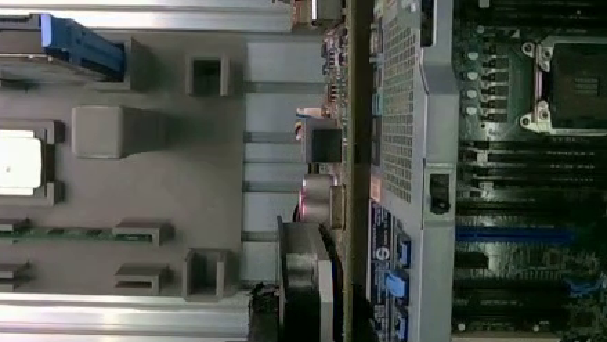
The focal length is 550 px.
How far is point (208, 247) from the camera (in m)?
0.433
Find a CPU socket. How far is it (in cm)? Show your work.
Position in the image: (586, 78)
Edge pixels: (582, 135), (584, 38)
Span in pixels = √((584 - 582)² + (135 - 38)²) = 97 px
True span ≈ 7.4 cm
Distance from the camera = focal length · true span / span in pixels = 550 · 7.4 / 97 = 42.0 cm
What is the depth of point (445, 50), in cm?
28.1
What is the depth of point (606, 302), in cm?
42.2
